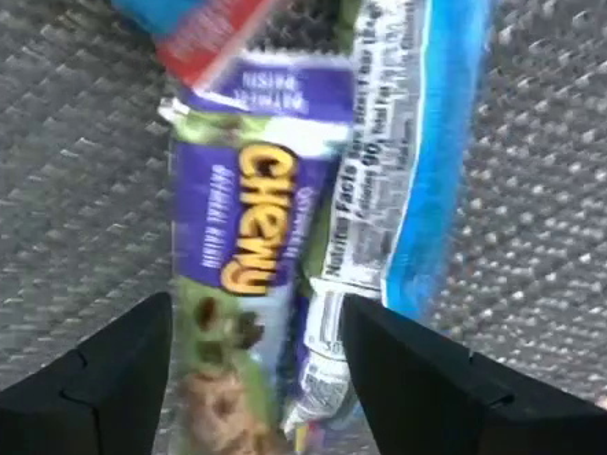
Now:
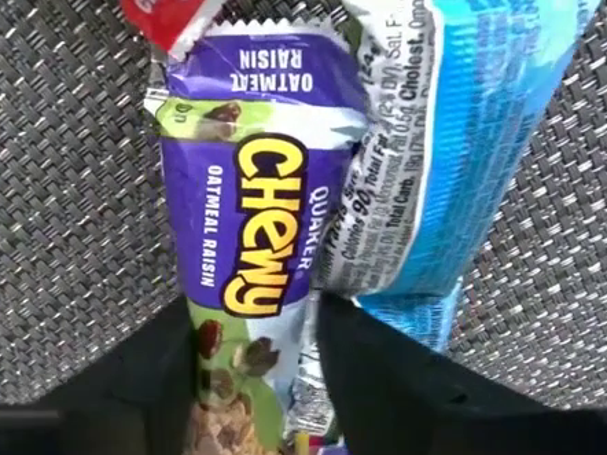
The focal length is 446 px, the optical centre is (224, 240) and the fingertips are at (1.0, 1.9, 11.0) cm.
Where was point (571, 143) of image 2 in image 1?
[562, 146]
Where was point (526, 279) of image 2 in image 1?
[526, 268]
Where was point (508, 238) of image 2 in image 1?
[510, 229]
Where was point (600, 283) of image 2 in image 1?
[590, 272]
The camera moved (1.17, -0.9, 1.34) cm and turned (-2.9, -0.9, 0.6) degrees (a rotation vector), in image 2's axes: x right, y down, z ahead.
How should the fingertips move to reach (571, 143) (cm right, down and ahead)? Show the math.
Same point in image 1: (562, 146)
Lens distortion: small
Without the rotation = (562, 146) rotated by (2.9, 0.9, -0.6) degrees = (576, 117)
Shift in y = 117 − 143 = -26 px
Pixels from centre = 117 − 240 = -123 px
Depth = (focal length × move down − pixels from centre × move ahead) ÷ shift = (446 × (-0.9) − (-123) × 1.34) ÷ (-26) = (-401.4 − (-164.82)) ÷ (-26) = -236.58 ÷ (-26) = 9.1 cm
Right of the camera = (x − centre x) × depth ÷ focal length = (571 − 224) × 9.1 ÷ 446 = 7.1 cm
Down from the camera = (y − centre y) × depth ÷ focal length = (143 − 240) × 9.1 ÷ 446 = -2.0 cm
From the fingertips = (right, down, depth) − fingertips = (7.1, -2.0, 9.1) − (1.0, 1.9, 11.0) = (6.1, -3.9, -1.9) cm
Between the fingers? no
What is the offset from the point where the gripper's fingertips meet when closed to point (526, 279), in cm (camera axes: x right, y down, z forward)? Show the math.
Same point in image 1: (526, 268)
Lens distortion: small
Without the rotation = (526, 268) rotated by (2.9, 0.9, -0.6) degrees = (536, 242)
Shift in y = 242 − 279 = -37 px
Pixels from centre = 242 − 240 = 2 px
Depth = (focal length × move down − pixels from centre × move ahead) ÷ shift = (446 × (-0.9) − 2 × 1.34) ÷ (-37) = (-401.4 − 2.68) ÷ (-37) = -404.08 ÷ (-37) = 10.9 cm
Right of the camera = (x − centre x) × depth ÷ focal length = (526 − 224) × 10.9 ÷ 446 = 7.4 cm
Down from the camera = (y − centre y) × depth ÷ focal length = (279 − 240) × 10.9 ÷ 446 = 1.0 cm
From the fingertips = (right, down, depth) − fingertips = (7.4, 1.0, 10.9) − (1.0, 1.9, 11.0) = (6.4, -0.9, -0.1) cm
Between the fingers? no
